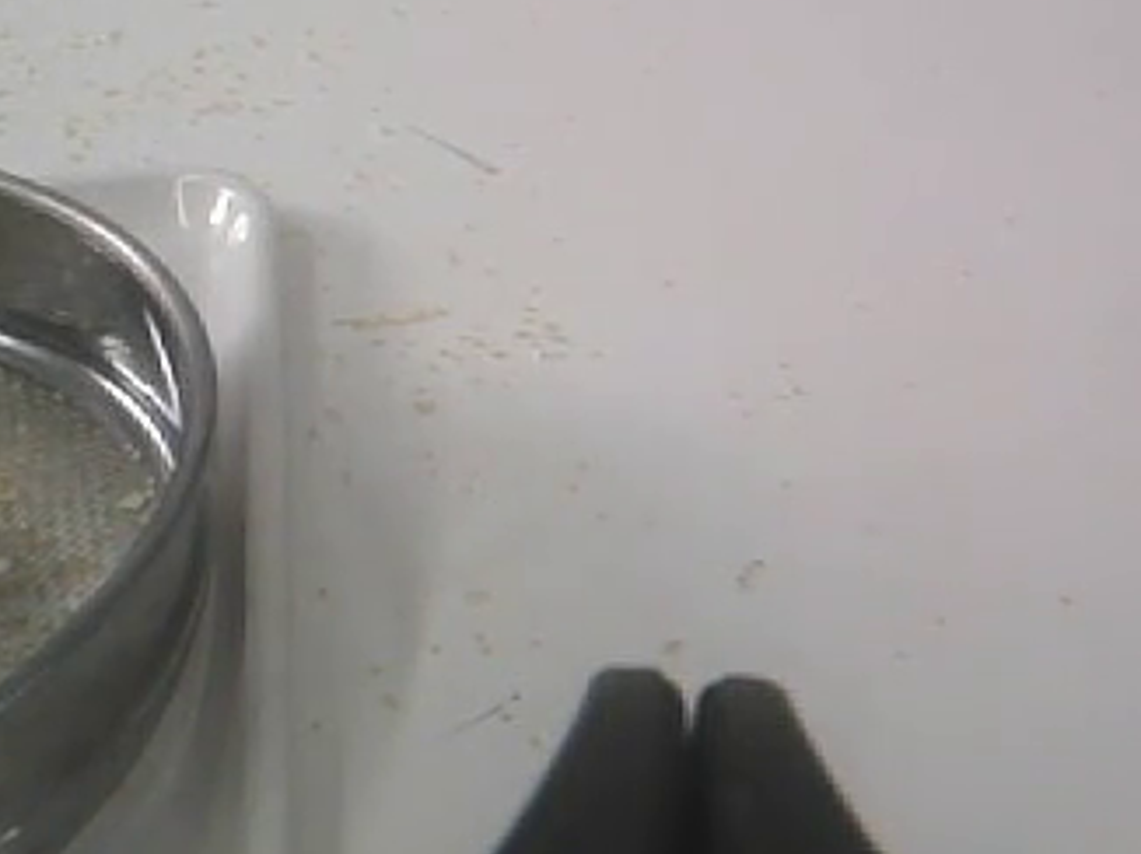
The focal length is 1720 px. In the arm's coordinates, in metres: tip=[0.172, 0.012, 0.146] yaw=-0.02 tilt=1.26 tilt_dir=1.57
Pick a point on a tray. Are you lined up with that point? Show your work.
Tray: pixel (257, 736)
Going straight down, the gripper lands: below the image
Gap right in the image ≈ -0.085 m
Gap up in the image ≈ 0.133 m
Image right, in the arm's axes = (cos(yaw), sin(yaw)) = (cos(-0.02), sin(-0.02)) = (1.000, -0.020)
Image up, in the arm's axes = (-sin(yaw), cos(yaw)) = (0.020, 1.000)
Move = gap right × image right + gap up × image up = -0.085 × (1.000, -0.020) + 0.133 × (0.020, 1.000) = (-0.082, 0.135) m
Target = tip + move = (0.172, 0.012) + (-0.082, 0.135) = (0.090, 0.147) m
Distance to move = √((-0.082)² + 0.135²) = 0.158 m
Lined up (within 0.02 m)? 0.158 ≥ 0.02, so no
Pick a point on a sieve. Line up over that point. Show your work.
Sieve: pixel (96, 635)
Going straight down, the gripper lands: below the image
Gap right in the image ≈ -0.099 m
Gap up in the image ≈ 0.118 m
Image right, in the arm's axes = (cos(yaw), sin(yaw)) = (cos(-0.02), sin(-0.02)) = (1.000, -0.020)
Image up, in the arm's axes = (-sin(yaw), cos(yaw)) = (0.020, 1.000)
Move = gap right × image right + gap up × image up = -0.099 × (1.000, -0.020) + 0.118 × (0.020, 1.000) = (-0.097, 0.120) m
Target = tip + move = (0.172, 0.012) + (-0.097, 0.120) = (0.075, 0.132) m
Distance to move = √((-0.097)² + 0.120²) = 0.154 m
Lined up already (within 0.02 m)? 0.154 ≥ 0.02, so no
